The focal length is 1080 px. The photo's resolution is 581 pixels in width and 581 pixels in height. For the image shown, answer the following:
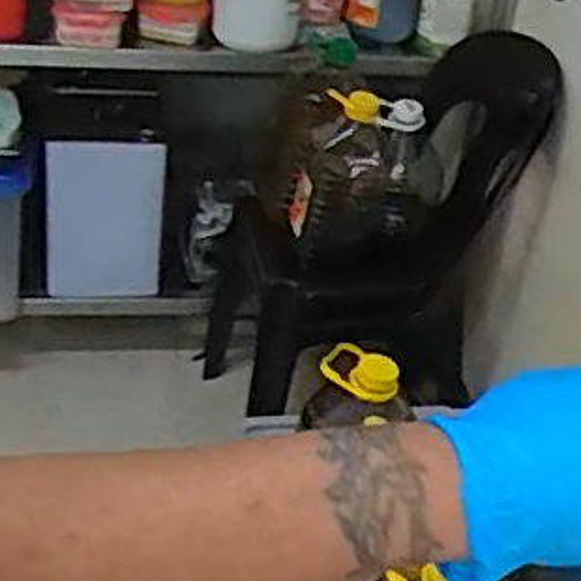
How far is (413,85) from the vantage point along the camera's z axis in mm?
1936

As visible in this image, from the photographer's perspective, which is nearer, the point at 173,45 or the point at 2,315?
the point at 173,45

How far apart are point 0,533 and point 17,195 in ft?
4.87

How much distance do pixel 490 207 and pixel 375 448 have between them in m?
1.33

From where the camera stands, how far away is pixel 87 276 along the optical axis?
2.02 m

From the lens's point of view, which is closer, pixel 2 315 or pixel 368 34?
pixel 368 34

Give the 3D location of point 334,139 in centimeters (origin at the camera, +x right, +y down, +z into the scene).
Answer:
(6.7, -23.0, 163.5)

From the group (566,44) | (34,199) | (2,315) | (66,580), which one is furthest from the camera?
(2,315)

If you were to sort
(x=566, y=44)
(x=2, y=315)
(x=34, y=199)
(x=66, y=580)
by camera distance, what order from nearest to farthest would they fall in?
(x=66, y=580) < (x=566, y=44) < (x=34, y=199) < (x=2, y=315)

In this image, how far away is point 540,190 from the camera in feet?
5.61

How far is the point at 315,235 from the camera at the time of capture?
68.53 inches

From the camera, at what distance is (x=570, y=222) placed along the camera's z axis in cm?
171.1

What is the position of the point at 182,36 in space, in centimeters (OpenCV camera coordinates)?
(-17.5, -41.3, 173.1)

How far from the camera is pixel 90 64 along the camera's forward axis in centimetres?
174.3

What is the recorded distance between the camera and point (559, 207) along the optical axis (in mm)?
1707

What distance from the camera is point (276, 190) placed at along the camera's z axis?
187.1cm

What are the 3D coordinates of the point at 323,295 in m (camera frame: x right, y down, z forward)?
(0.052, 0.007, 1.713)

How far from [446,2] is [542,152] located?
0.35 metres

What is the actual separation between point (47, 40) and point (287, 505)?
1.47 meters

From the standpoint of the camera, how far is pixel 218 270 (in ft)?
6.81

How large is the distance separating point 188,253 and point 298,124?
492 millimetres

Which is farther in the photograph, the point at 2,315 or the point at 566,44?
the point at 2,315

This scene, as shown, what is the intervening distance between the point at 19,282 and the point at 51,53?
1.581 feet
